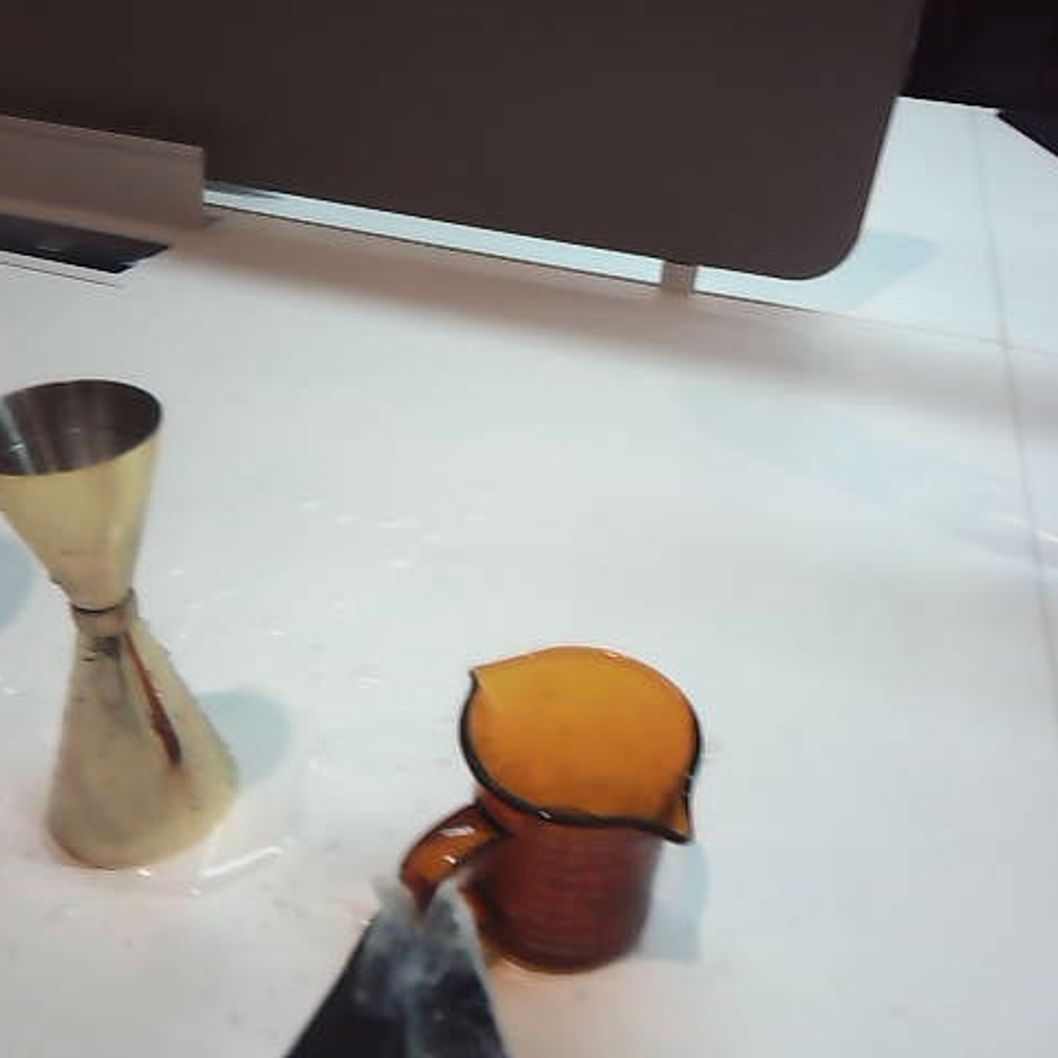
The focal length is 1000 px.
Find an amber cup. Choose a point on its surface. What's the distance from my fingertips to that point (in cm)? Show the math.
Where the fingertips would meet: at (421, 916), depth ≈ 9.6 cm
Amber cup: at (578, 739), depth ≈ 25.4 cm
Ahead = object depth − fingertip depth = 25.4 − 9.6 = 15.8 cm
Right of the fingertips ≈ 2.5 cm
Down from the fingertips ≈ 1.7 cm
Distance = √(ahead² + right² + down²) = √(15.8² + 2.5² + 1.7²) = 16.1 cm
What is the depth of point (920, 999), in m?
0.255
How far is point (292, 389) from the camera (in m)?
0.504
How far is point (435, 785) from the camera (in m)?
0.303
